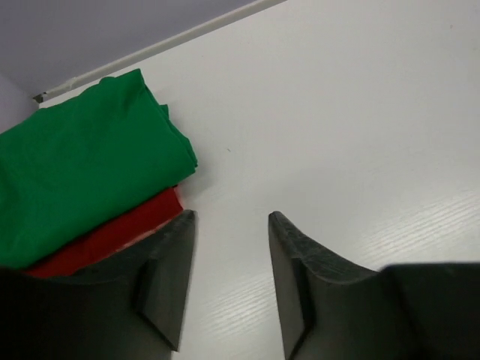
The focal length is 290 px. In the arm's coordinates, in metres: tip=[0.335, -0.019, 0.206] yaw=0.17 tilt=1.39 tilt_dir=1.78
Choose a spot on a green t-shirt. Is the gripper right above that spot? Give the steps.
Green t-shirt: at (82, 165)
Where the gripper would land: (272, 282)
Gap right in the image ≈ -0.203 m
Gap up in the image ≈ 0.123 m
Image right, in the arm's axes = (cos(yaw), sin(yaw)) = (cos(0.17), sin(0.17)) = (0.986, 0.169)
Image up, in the arm's axes = (-sin(yaw), cos(yaw)) = (-0.169, 0.986)
Move = gap right × image right + gap up × image up = -0.203 × (0.986, 0.169) + 0.123 × (-0.169, 0.986) = (-0.221, 0.087) m
New position = tip + move = (0.335, -0.019) + (-0.221, 0.087) = (0.114, 0.068) m
Length of the move = √((-0.221)² + 0.087²) = 0.238 m
Lined up (within 0.02 m)? 0.238 ≥ 0.02, so no
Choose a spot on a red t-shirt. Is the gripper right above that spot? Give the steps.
Red t-shirt: at (112, 238)
Where the gripper would land: (272, 282)
Gap right in the image ≈ -0.163 m
Gap up in the image ≈ 0.041 m
Image right, in the arm's axes = (cos(yaw), sin(yaw)) = (cos(0.17), sin(0.17)) = (0.986, 0.169)
Image up, in the arm's axes = (-sin(yaw), cos(yaw)) = (-0.169, 0.986)
Move = gap right × image right + gap up × image up = -0.163 × (0.986, 0.169) + 0.041 × (-0.169, 0.986) = (-0.168, 0.013) m
New position = tip + move = (0.335, -0.019) + (-0.168, 0.013) = (0.167, -0.006) m
Length of the move = √((-0.168)² + 0.013²) = 0.169 m
Lined up (within 0.02 m)? 0.169 ≥ 0.02, so no
